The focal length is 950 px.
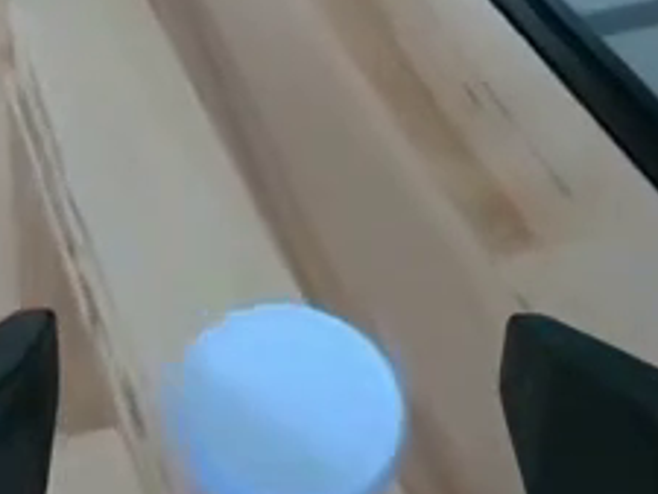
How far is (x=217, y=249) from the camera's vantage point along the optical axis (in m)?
0.198

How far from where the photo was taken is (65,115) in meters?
0.214

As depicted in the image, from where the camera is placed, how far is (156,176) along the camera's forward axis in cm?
20.7

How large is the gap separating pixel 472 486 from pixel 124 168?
0.098 m

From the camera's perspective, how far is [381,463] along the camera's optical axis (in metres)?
0.106

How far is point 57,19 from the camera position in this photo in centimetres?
23.5

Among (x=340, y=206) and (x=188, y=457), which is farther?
(x=340, y=206)

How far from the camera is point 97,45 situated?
232 millimetres

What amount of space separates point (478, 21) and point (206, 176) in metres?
0.098

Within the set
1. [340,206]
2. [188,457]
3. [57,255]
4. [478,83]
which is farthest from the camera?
[478,83]

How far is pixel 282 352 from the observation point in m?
0.113

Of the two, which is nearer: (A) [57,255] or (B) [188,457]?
(B) [188,457]

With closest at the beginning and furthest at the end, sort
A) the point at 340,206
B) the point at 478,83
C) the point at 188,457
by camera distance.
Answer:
1. the point at 188,457
2. the point at 340,206
3. the point at 478,83

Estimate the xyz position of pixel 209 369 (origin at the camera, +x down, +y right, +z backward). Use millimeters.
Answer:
(14, -14, -111)

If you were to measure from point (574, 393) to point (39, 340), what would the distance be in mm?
52

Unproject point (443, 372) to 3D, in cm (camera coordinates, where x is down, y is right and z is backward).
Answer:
(2.4, 2.1, -18.9)

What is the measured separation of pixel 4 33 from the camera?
0.228m

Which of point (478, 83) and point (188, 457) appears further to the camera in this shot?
point (478, 83)

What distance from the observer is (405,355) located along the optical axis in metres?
0.190

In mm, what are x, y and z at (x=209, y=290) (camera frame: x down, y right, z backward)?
(9, -25, -191)

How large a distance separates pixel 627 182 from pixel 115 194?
0.119 metres

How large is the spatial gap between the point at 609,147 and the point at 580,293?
48mm
